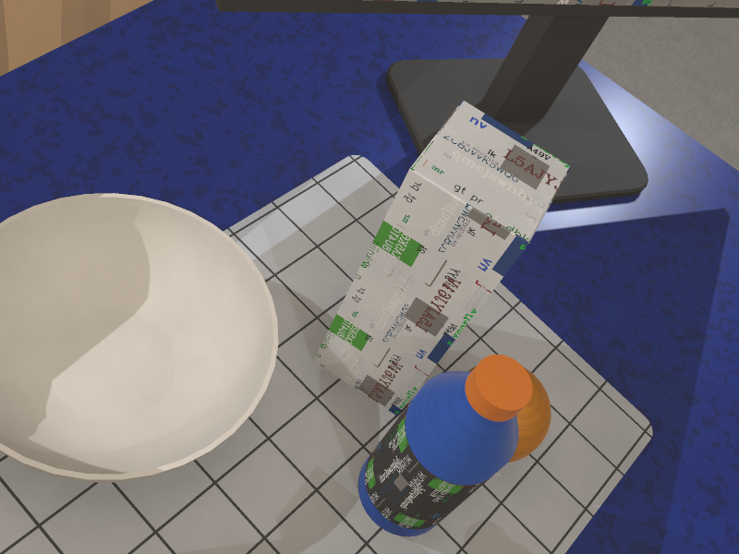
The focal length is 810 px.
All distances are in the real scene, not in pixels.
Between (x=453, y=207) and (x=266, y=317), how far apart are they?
156 mm

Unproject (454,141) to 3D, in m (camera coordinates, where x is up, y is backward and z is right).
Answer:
(0.068, -0.408, 0.043)

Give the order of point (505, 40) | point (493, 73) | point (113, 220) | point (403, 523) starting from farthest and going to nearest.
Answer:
point (505, 40) > point (493, 73) > point (113, 220) > point (403, 523)

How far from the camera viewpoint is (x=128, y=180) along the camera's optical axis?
58.4cm

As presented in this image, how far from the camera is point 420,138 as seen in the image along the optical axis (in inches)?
26.89

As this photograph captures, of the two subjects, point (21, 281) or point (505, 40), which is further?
point (505, 40)

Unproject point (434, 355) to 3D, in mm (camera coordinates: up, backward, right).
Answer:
(-46, -476, 38)

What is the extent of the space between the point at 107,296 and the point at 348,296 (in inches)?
6.33

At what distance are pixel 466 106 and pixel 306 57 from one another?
0.322 metres

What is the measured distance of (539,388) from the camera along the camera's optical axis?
515mm

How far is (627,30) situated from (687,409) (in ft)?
5.762

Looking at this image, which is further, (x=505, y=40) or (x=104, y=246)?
(x=505, y=40)

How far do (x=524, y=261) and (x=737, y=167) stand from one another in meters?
1.522

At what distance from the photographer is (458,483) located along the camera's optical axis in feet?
1.384

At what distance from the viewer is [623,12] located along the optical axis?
640 millimetres

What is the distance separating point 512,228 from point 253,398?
0.583 ft

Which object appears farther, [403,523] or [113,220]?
[113,220]

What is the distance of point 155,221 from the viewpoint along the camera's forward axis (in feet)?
1.700

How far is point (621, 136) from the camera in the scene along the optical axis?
0.765m

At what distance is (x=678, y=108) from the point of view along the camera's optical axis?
2014 millimetres

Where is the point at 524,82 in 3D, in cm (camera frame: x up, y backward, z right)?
(16.5, -69.1, 13.1)

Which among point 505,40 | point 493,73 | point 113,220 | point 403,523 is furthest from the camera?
point 505,40

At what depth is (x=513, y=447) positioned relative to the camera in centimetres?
42.1
